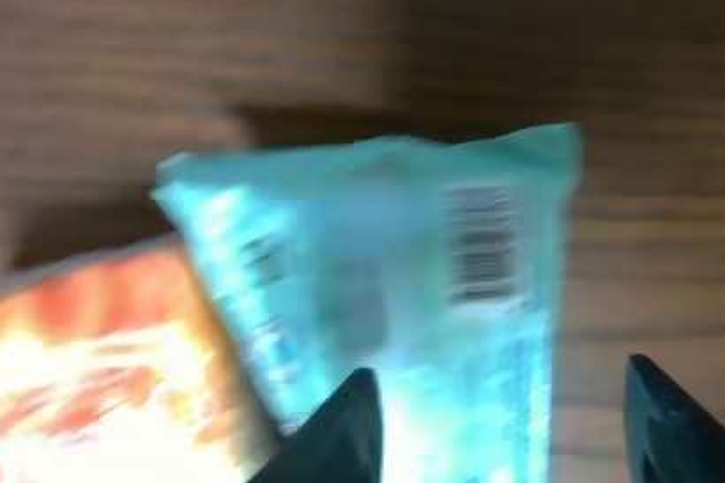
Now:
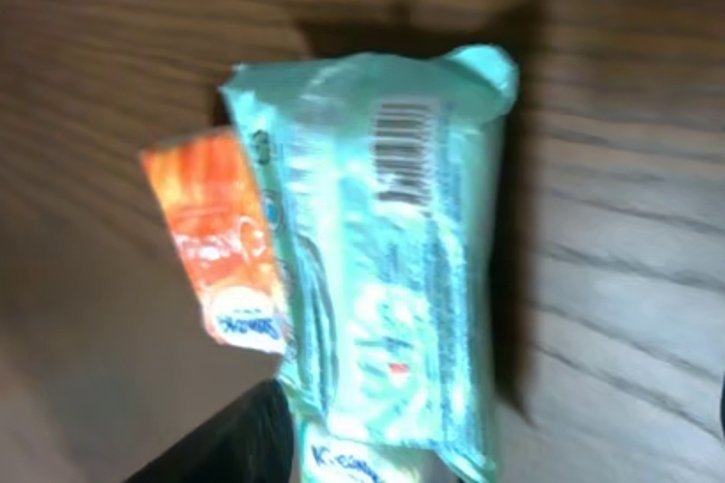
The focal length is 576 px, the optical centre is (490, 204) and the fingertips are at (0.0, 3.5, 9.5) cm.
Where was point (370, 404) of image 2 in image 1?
out of view
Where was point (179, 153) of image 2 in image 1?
[36, 297]
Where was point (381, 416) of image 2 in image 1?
out of view
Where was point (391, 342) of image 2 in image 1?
out of view
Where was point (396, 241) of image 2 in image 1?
[475, 351]
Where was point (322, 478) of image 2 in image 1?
out of view
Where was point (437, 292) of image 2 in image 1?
[516, 402]
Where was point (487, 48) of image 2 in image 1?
[550, 127]
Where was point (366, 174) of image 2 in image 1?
[437, 275]
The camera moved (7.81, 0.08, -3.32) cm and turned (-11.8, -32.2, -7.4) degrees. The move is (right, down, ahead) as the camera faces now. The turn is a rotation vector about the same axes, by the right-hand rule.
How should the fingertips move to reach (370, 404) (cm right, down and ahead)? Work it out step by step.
Same point in image 1: out of view, so can't triangulate
Estimated depth ≈ 15.5 cm
Right of the camera = (x − centre x) × depth ÷ focal length = (370 − 490) × 15.5 ÷ 576 = -3.2 cm
Down from the camera = (y − centre y) × depth ÷ focal length = (404 − 204) × 15.5 ÷ 576 = 5.4 cm
From the fingertips = (right, down, depth) − fingertips = (-3.2, 5.4, 15.5) − (0.0, 3.5, 9.5) = (-3.2, 1.9, 6.0) cm
If I closed now, would that point be between the fingertips? no
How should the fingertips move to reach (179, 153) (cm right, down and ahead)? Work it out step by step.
Same point in image 1: (36, 297)
Lens distortion: small
Without the rotation = (36, 297) rotated by (11.8, 32.2, 7.4) degrees = (430, 140)
Shift in x = 430 − 179 = 251 px
Pixels from centre = 430 − 490 = -60 px
Depth = (focal length × move right − pixels from centre × move ahead) ÷ shift = (576 × 7.81 − (-60) × (-3.32)) ÷ 251 = (4498.56 − 199.2) ÷ 251 = 4299.36 ÷ 251 = 17.1 cm
Right of the camera = (x − centre x) × depth ÷ focal length = (179 − 490) × 17.1 ÷ 576 = -9.2 cm
Down from the camera = (y − centre y) × depth ÷ focal length = (153 − 204) × 17.1 ÷ 576 = -1.5 cm
From the fingertips = (right, down, depth) − fingertips = (-9.2, -1.5, 17.1) − (0.0, 3.5, 9.5) = (-9.2, -5.0, 7.6) cm
If I closed now, would that point be between the fingertips? no
